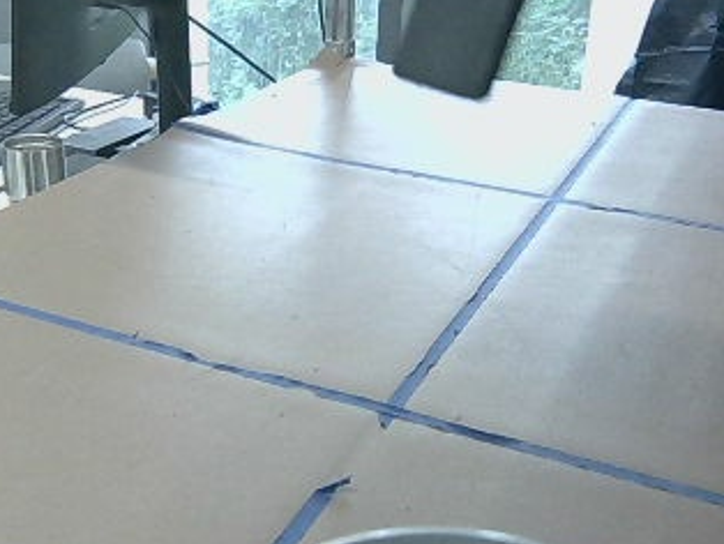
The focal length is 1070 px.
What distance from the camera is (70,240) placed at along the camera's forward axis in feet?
2.729

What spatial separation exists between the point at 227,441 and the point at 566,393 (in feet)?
0.684

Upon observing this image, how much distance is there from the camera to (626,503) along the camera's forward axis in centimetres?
55.5

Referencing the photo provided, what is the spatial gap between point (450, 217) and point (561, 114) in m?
0.379

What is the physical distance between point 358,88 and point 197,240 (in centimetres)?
50.8

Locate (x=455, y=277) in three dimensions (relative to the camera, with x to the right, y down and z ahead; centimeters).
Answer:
(6.9, 0.4, 80.3)

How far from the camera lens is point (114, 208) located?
0.898 meters

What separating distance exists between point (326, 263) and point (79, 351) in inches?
8.47

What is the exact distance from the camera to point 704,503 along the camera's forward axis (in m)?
0.559

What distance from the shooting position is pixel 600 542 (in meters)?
0.526

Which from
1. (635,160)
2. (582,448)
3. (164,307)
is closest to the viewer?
(582,448)

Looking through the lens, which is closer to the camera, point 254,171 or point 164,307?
point 164,307

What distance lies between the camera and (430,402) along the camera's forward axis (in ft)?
2.092

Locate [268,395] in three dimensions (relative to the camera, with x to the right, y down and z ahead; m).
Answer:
(-0.055, 0.073, 0.633)

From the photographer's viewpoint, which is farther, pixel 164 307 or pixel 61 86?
pixel 61 86

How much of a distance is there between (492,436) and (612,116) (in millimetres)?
719

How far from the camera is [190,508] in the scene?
1.746 ft

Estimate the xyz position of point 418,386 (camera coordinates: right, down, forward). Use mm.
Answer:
(34, 69, 655)

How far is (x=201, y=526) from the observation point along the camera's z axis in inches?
20.45

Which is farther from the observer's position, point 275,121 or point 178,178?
point 275,121

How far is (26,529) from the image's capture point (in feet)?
1.673

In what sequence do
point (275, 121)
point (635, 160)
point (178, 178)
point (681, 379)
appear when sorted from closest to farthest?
point (681, 379), point (178, 178), point (635, 160), point (275, 121)

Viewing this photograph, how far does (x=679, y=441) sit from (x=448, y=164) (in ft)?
1.613
